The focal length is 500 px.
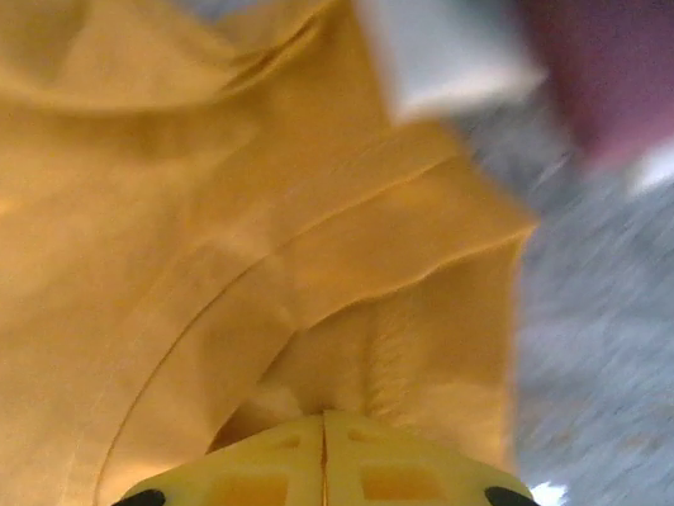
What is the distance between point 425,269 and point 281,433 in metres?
0.04

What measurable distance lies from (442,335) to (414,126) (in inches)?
1.48

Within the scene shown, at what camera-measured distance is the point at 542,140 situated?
85mm

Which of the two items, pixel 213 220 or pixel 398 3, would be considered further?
pixel 213 220

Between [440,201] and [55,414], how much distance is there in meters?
0.09

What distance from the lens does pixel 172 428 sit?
9.5 cm

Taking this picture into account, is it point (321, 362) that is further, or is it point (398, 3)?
point (321, 362)

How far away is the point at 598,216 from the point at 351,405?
5.6 centimetres

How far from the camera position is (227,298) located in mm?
91

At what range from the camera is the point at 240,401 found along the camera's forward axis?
0.09m

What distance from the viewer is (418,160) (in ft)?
0.28

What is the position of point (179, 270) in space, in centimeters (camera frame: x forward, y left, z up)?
(9.1, 3.0, -0.3)

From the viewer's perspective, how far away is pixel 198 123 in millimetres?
86

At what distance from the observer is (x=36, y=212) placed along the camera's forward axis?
90 mm

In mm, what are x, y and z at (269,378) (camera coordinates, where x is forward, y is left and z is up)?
(92, 13, -23)

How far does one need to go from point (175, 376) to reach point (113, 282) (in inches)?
0.85

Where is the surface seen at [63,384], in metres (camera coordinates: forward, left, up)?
(0.096, 0.054, -0.026)

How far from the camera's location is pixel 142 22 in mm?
81

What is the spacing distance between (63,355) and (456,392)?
7.6 centimetres

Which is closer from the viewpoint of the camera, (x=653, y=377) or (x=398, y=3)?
(x=398, y=3)

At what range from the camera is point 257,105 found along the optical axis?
3.39 inches
